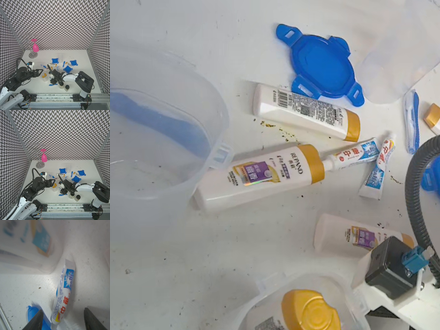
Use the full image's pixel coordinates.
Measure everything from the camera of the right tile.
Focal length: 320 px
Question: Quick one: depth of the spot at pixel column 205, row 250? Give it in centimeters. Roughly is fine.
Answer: The depth is 33 cm.

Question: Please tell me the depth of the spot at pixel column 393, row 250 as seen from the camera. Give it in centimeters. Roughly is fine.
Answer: About 21 cm.

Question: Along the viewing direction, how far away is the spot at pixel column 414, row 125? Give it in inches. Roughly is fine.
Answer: 18 in, roughly.

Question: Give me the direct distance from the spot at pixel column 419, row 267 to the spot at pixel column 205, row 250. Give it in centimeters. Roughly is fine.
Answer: About 20 cm apart.

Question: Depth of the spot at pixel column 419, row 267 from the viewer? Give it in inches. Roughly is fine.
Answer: Roughly 8 in.

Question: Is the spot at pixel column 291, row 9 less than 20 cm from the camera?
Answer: no

